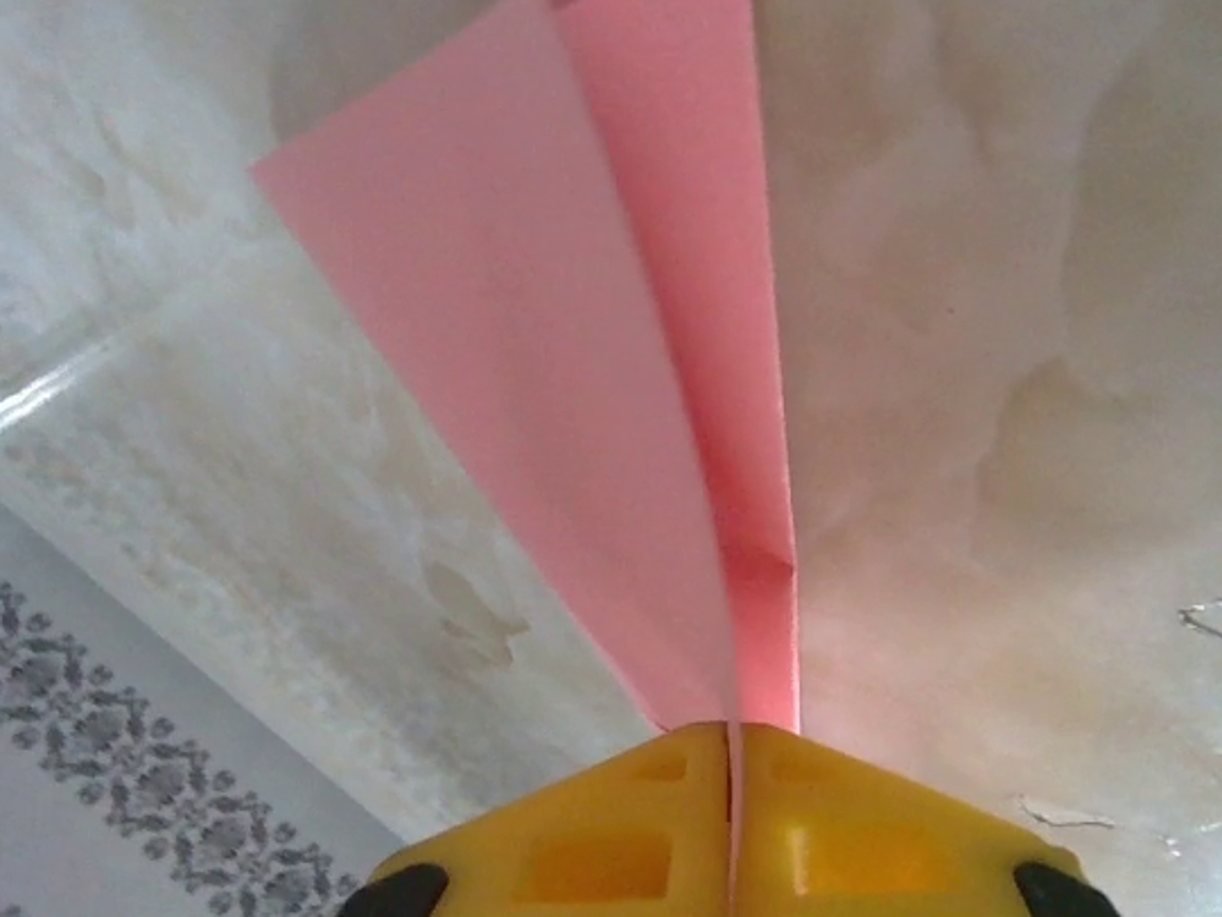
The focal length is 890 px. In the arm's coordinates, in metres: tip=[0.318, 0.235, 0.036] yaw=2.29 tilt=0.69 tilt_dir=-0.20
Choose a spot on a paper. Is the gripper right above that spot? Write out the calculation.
Paper: pixel (534, 215)
Going straight down, the gripper lands at: (843, 584)
Offset right in the picture: about -0.039 m
Offset up in the picture: about 0.040 m
Picture right, in the arm's axes = (cos(yaw), sin(yaw)) = (cos(2.29), sin(2.29)) = (-0.659, 0.752)
Picture up, in the arm's axes = (-sin(yaw), cos(yaw)) = (-0.752, -0.659)
Move = offset right * picture right + offset up * picture up = -0.039 * (-0.659, 0.752) + 0.040 * (-0.752, -0.659) = (-0.004, -0.056) m
New position = tip + move = (0.318, 0.235) + (-0.004, -0.056) = (0.314, 0.179) m
Distance to move = sqrt((-0.004)^2 + (-0.056)^2) = 0.056 m
Lined up (within 0.02 m)? 0.056 >= 0.02, so no
